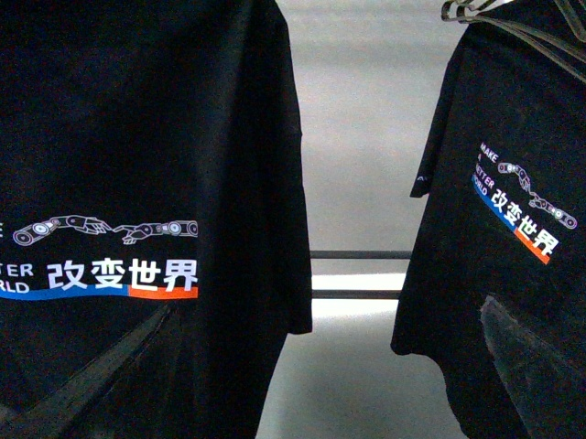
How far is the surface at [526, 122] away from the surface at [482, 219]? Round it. 17 cm.
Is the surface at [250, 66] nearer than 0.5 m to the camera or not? Yes.
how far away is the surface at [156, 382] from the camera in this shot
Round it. 9 cm.
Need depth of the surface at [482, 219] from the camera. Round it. 60 cm.
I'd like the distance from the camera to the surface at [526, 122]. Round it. 49 cm.
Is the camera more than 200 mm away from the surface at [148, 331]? No.
